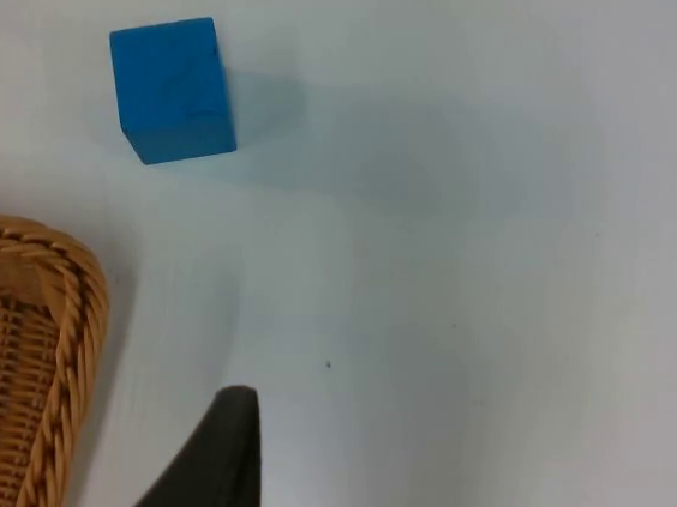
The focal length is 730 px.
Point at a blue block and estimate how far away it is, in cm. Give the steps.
Position in the image: (174, 108)
Endpoints: (161, 24), (182, 159)
Span in pixels = sqrt((182 - 161)**2 + (159 - 24)**2) = 137 px
Physical span ~ 6.6 cm
Distance = focal length * physical span / span in pixels = 730 * 6.6 / 137 = 35.2 cm
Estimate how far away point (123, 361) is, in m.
0.35
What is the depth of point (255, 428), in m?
0.10
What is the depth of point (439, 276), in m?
0.36
